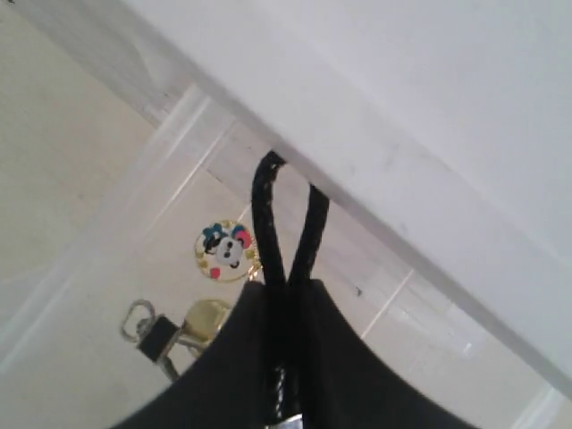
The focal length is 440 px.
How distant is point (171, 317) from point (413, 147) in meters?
0.269

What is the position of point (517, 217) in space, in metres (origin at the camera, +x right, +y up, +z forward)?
(0.054, -0.005, 0.103)

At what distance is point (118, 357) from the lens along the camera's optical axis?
317 mm

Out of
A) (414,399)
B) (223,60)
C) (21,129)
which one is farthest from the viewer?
(21,129)

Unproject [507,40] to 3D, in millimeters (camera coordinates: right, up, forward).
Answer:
(52, 37, 105)

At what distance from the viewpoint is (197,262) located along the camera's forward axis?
328mm

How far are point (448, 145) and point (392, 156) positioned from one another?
0.54 inches

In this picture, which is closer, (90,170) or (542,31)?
(542,31)

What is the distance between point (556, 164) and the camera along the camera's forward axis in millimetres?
105

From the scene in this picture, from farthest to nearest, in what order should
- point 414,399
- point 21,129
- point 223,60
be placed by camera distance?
point 21,129, point 223,60, point 414,399

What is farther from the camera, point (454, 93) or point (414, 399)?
point (454, 93)

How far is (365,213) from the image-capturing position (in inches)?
3.96

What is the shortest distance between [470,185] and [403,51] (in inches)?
1.35

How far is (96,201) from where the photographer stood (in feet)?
1.058

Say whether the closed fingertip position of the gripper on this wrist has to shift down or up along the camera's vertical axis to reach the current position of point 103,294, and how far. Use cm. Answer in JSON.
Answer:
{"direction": "down", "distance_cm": 3.8}

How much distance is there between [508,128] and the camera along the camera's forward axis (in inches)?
4.08

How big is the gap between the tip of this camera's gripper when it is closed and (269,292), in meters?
0.015

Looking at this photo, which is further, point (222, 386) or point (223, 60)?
point (223, 60)

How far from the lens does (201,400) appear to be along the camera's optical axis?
6.5 centimetres

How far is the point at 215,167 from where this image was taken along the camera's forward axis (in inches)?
12.96

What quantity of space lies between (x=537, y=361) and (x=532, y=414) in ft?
1.020

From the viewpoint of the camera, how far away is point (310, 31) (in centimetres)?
9.9

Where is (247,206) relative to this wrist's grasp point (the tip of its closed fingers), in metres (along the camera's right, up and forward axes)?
(-0.028, 0.024, 0.214)

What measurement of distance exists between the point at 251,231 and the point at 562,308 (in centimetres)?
24.8

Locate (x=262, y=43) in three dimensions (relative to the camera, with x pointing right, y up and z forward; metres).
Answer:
(-0.005, 0.034, 0.097)

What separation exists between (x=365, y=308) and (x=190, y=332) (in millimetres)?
132

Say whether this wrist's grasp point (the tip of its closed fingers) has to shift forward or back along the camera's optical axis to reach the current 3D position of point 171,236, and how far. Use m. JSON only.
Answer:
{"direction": "forward", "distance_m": 0.207}
